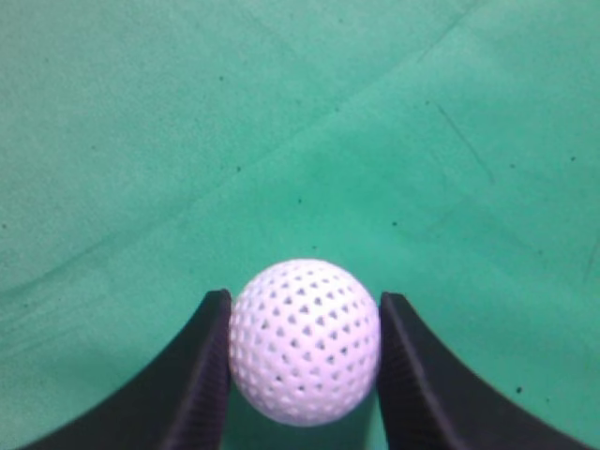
Range to the ball seen at [305, 342]?
A: 3.6 centimetres
B: 15.9 centimetres
C: 5.9 centimetres
D: 9.7 centimetres
Answer: D
Could you estimate how far the table seen at [282, 112] is from the camera?
A: 14.3 centimetres
B: 21.0 centimetres
Answer: A
Estimate how far the table seen at [282, 112] lies from the spot at [356, 32] in the physical scene.
A: 1.1 centimetres
B: 0.6 centimetres
C: 2.0 centimetres
D: 3.5 centimetres
Answer: D
